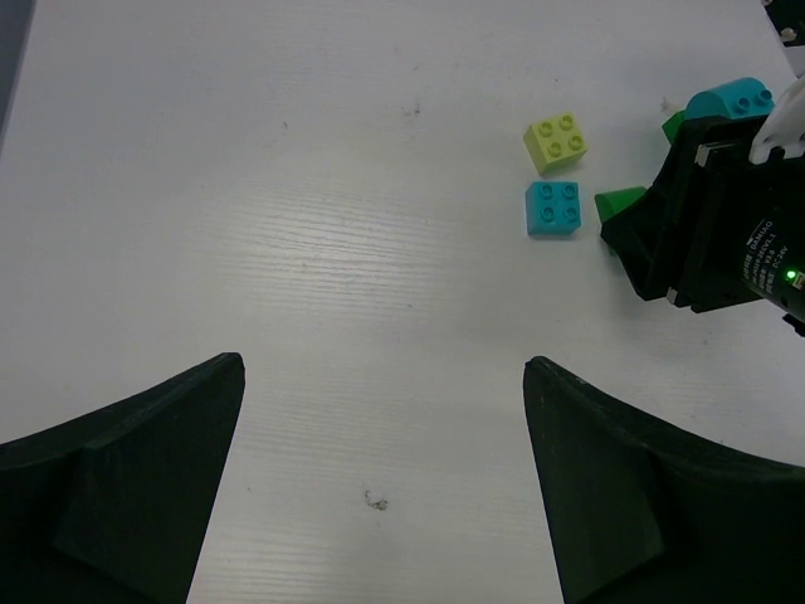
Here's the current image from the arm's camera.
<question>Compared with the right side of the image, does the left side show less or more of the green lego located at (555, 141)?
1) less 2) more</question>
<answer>1</answer>
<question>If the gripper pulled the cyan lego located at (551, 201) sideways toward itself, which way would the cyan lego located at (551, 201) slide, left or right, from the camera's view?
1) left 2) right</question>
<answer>1</answer>
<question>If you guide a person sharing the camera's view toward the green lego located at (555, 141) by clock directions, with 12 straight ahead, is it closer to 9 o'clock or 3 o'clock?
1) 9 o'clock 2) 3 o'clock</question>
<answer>2</answer>
